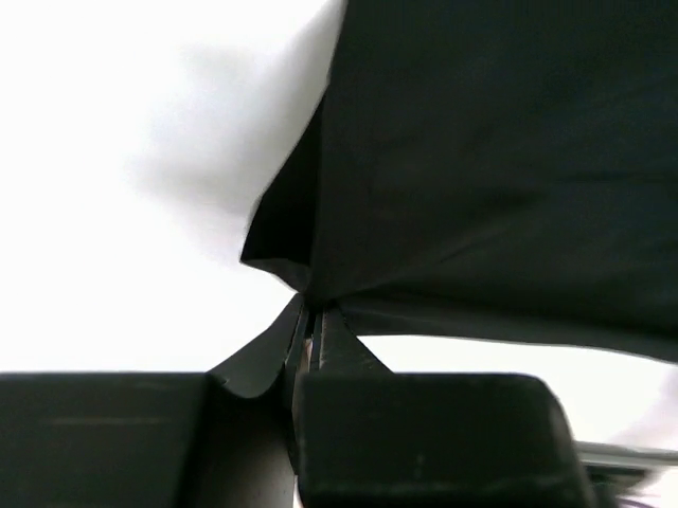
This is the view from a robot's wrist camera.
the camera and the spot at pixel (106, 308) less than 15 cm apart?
Nope

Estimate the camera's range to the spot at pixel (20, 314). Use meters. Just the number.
0.258

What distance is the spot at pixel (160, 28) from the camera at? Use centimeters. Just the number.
16.9

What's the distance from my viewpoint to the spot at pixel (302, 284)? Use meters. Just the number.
0.251

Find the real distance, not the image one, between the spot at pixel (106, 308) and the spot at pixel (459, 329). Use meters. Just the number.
0.237

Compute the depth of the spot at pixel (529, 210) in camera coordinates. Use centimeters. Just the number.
24.3

